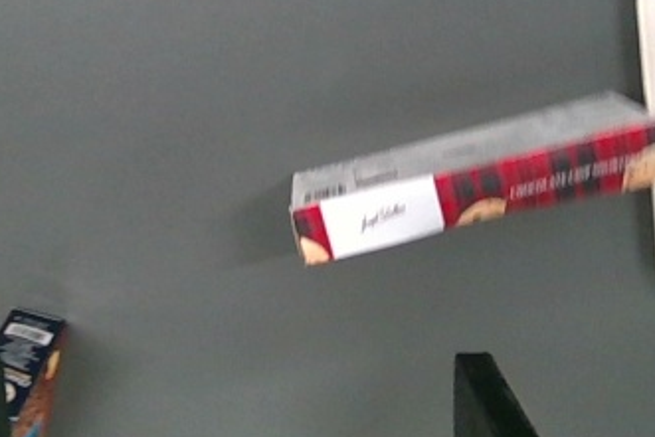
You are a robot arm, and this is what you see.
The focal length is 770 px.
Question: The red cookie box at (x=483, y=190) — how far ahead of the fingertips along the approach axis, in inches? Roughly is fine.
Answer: 12 inches.

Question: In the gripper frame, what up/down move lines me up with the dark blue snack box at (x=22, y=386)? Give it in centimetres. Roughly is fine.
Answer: 19 centimetres down.

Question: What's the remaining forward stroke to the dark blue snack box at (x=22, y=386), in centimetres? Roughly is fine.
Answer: 33 centimetres.

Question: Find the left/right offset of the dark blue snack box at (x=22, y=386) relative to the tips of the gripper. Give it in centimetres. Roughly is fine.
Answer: 16 centimetres to the left.

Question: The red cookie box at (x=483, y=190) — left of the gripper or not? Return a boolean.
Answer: False

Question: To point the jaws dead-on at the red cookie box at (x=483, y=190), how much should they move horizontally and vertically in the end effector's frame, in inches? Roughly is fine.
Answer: 5 inches to the right, 2 inches down.

